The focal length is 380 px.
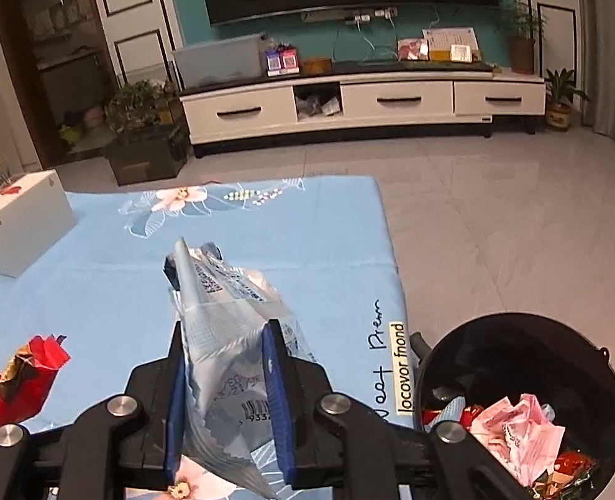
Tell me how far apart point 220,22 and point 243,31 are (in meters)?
0.144

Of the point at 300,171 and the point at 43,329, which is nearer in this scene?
the point at 43,329

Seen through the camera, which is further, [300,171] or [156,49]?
[156,49]

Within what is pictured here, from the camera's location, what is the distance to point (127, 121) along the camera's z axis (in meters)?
1.939

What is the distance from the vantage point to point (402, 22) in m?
1.812

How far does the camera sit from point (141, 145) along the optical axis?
175.5 centimetres

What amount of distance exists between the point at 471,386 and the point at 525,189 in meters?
1.318

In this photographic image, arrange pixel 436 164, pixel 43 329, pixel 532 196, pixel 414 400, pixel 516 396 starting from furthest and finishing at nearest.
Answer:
pixel 436 164 > pixel 532 196 > pixel 43 329 > pixel 516 396 > pixel 414 400

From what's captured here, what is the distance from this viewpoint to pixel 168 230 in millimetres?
576

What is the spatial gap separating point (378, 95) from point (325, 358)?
5.638 ft

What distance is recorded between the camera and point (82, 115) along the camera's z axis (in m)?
3.029

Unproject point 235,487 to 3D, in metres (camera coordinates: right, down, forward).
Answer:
(-0.046, 0.183, 0.249)

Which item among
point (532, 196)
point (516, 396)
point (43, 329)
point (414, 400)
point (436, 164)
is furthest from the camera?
point (436, 164)

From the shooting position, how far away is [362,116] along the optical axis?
6.114 feet

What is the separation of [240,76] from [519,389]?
190.7 cm

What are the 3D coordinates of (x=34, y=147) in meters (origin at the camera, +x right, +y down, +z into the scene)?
(-2.056, -0.793, 2.308)

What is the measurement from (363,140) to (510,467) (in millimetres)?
1836

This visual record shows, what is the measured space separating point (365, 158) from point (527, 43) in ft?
4.184

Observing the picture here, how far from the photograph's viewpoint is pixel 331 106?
6.219 feet

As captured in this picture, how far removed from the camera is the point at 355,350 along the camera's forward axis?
358mm

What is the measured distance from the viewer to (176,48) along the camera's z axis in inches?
75.57

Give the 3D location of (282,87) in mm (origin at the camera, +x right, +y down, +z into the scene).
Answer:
(-99, -802, 1784)

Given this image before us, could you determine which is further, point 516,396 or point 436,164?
point 436,164
